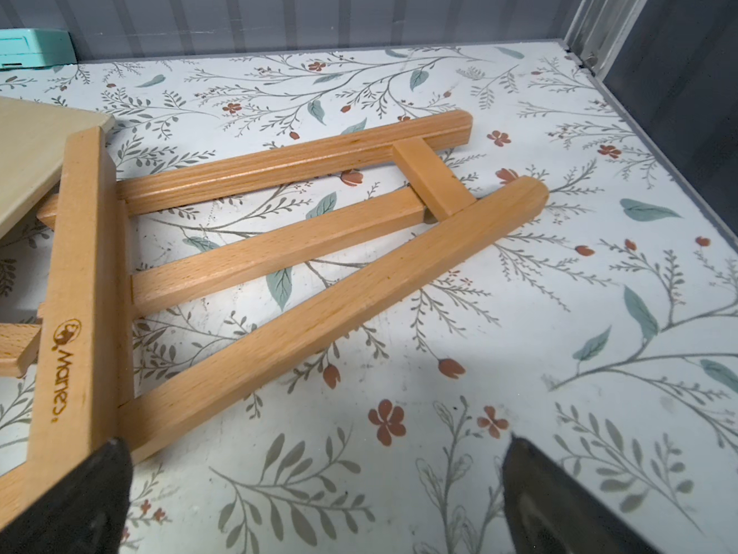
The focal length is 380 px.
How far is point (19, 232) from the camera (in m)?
0.243
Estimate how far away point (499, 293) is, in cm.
20.0
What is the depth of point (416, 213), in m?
0.224
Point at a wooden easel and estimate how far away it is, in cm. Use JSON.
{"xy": [87, 407], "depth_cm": 12.7}
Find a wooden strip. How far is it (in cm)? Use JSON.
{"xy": [228, 265], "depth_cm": 20.5}
